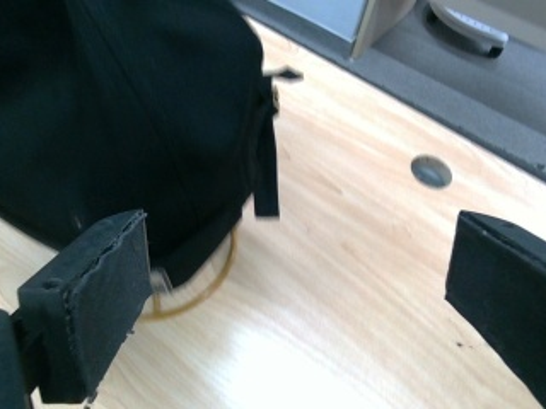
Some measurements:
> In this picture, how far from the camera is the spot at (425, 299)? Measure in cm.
approx. 34.9 centimeters
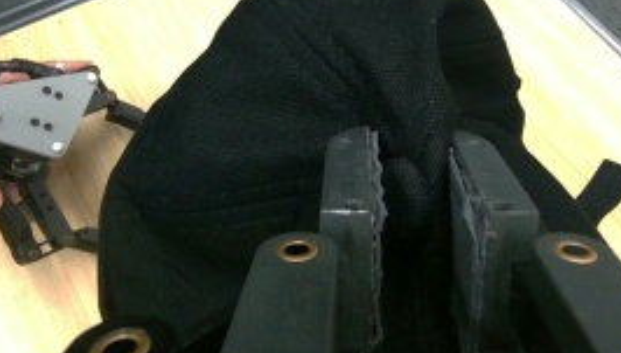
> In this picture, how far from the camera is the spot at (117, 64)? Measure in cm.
approx. 46.6 centimeters
